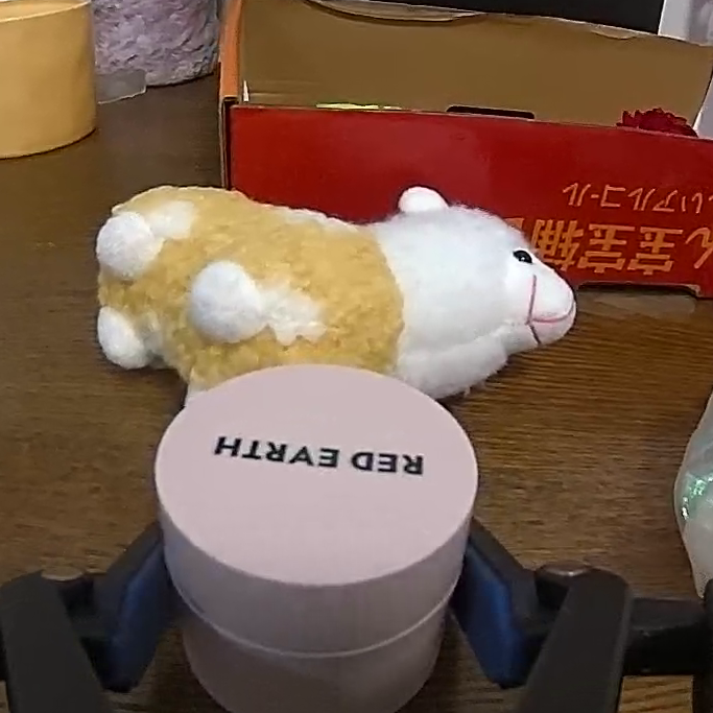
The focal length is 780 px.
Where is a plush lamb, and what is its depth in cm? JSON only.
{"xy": [216, 287], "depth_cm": 17.4}
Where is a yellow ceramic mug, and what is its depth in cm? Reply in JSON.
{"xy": [1, 70], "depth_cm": 35.9}
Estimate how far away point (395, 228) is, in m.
0.21
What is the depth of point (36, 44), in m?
0.36
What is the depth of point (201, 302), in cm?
17.5
